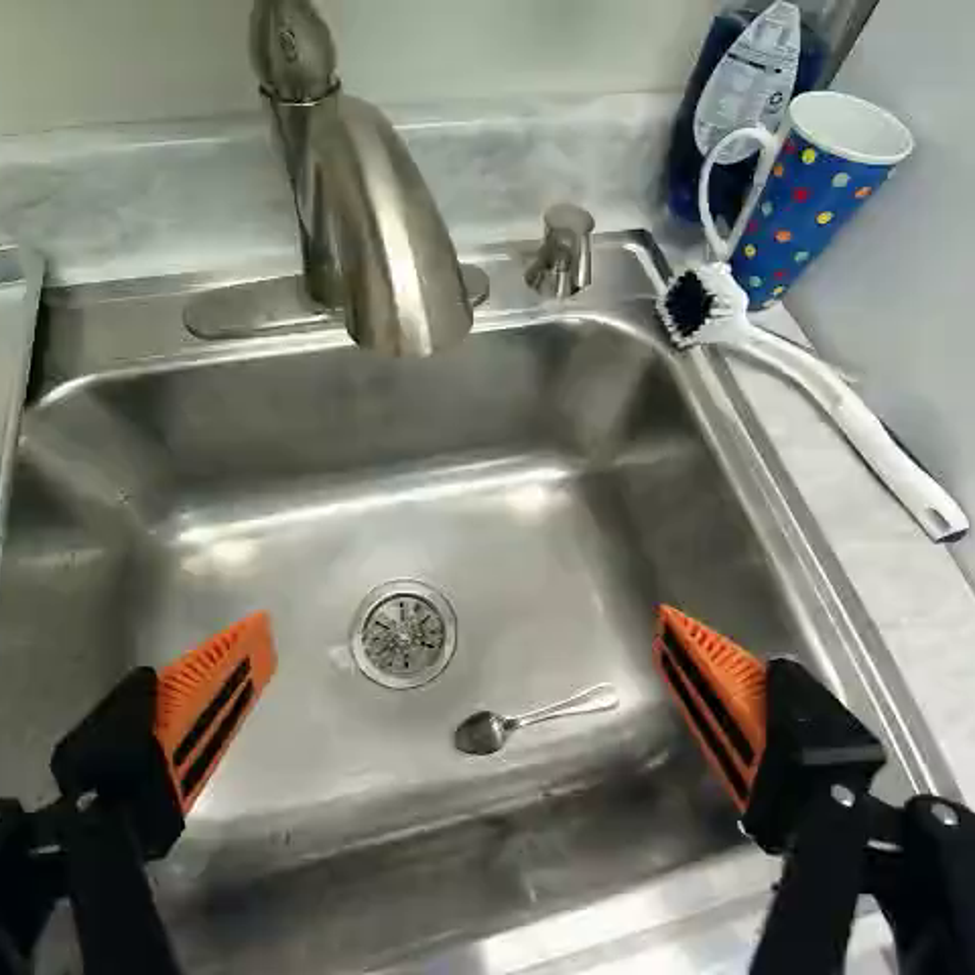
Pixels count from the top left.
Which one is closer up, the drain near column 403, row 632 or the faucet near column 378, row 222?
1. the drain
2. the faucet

2

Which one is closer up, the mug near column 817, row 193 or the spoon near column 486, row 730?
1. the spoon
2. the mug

2

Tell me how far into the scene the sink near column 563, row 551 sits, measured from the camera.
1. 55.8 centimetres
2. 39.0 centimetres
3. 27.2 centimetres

1

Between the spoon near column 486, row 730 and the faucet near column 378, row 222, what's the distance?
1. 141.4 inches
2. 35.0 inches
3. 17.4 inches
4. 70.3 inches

3

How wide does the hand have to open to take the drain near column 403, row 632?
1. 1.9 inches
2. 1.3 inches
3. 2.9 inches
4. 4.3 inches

4

